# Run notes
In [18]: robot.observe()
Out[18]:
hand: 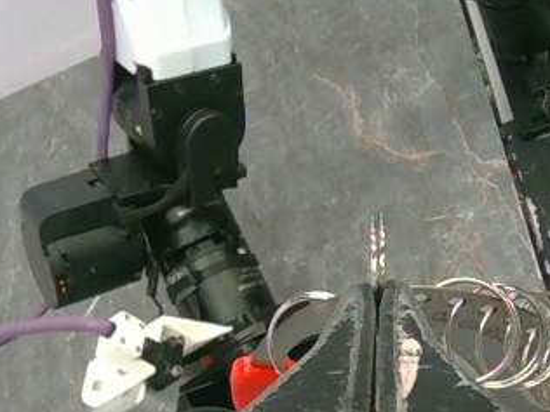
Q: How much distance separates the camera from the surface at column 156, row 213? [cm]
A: 44.7 centimetres
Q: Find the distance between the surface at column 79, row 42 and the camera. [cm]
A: 98.7 centimetres
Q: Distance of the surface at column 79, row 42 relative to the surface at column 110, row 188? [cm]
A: 59.5 centimetres
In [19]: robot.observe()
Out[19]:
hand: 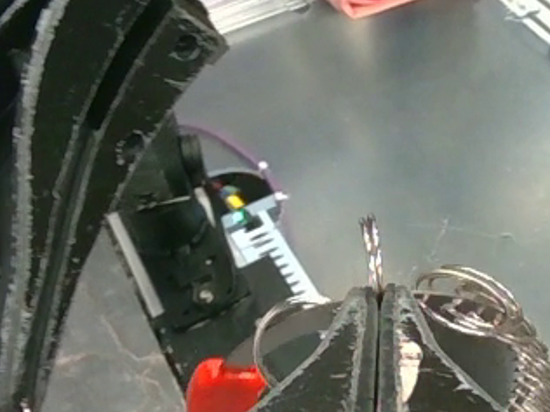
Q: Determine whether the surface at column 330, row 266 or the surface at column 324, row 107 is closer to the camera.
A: the surface at column 330, row 266
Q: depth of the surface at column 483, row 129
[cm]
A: 73.0 centimetres
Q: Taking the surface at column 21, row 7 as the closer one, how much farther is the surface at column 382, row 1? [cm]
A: 66.6 centimetres
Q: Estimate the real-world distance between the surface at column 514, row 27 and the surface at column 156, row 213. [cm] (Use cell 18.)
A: 30.4 centimetres
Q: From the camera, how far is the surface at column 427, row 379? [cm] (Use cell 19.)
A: 9.3 centimetres
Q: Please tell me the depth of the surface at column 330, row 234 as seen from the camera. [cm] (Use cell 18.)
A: 60.9 centimetres
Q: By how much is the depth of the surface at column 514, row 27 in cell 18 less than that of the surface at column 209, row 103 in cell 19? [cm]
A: 25.8 centimetres
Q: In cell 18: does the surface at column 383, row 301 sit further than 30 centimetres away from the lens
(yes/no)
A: no
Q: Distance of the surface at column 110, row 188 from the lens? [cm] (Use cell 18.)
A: 44.6 centimetres
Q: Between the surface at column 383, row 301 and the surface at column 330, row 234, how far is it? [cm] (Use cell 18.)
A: 47.9 centimetres
